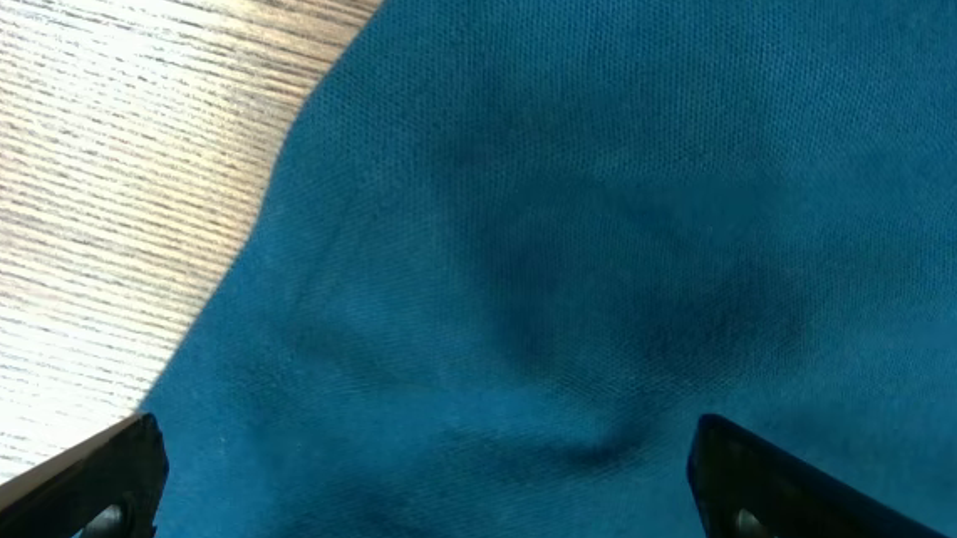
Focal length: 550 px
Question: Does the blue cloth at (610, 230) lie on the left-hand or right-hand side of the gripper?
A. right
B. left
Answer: A

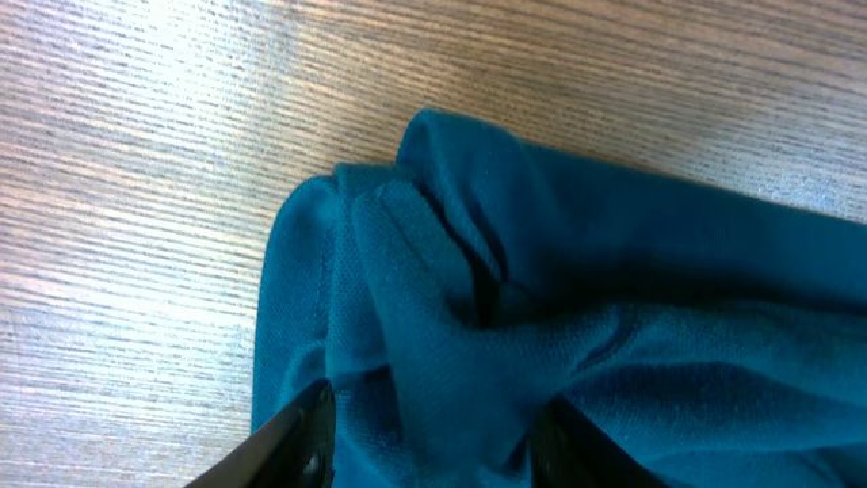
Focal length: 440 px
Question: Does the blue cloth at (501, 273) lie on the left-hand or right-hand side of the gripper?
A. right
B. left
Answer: A

